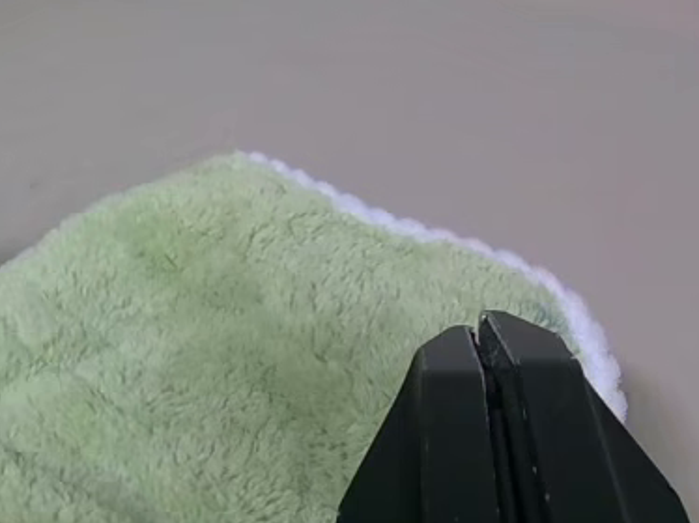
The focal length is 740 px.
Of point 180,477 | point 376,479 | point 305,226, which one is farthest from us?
point 305,226

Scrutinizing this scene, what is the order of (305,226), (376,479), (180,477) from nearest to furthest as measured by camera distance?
(376,479), (180,477), (305,226)

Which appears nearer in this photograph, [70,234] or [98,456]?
[98,456]

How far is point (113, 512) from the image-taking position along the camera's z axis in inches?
3.99

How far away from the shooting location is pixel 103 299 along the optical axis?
0.142 metres

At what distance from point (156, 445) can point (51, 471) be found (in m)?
0.015

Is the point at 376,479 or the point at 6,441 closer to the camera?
the point at 376,479

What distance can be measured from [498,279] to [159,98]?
0.267 metres

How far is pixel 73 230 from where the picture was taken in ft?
0.514

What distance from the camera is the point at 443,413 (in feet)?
0.228

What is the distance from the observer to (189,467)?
0.108 m

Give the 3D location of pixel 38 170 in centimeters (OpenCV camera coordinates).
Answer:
(-12.5, -3.6, 31.1)

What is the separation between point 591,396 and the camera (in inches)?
2.76

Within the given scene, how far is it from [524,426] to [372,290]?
6.7cm

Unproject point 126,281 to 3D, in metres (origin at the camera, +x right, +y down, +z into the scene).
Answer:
(-0.043, 0.004, 0.146)

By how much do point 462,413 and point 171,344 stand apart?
0.075m

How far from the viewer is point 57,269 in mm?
148

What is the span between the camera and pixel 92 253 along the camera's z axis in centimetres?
15.0

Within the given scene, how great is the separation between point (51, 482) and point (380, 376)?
5.1 cm

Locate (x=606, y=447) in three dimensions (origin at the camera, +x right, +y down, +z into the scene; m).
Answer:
(0.023, 0.017, 0.065)

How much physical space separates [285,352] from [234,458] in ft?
0.076

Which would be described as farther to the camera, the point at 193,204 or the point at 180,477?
the point at 193,204

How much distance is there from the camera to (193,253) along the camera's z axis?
0.488 ft
